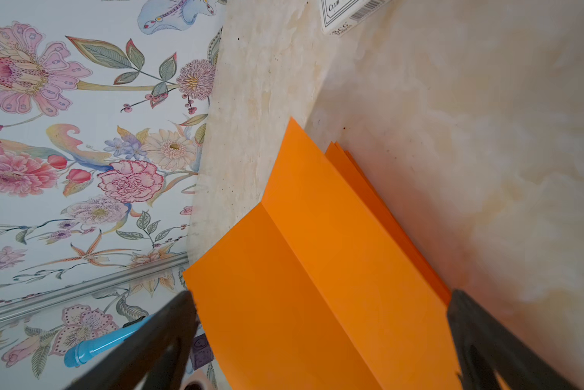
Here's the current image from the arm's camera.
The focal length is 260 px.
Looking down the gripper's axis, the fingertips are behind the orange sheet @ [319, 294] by 8.4 centimeters.
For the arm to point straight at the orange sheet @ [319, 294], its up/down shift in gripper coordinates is 9.9 centimeters down.
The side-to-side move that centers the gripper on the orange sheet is 0.2 centimeters to the left.
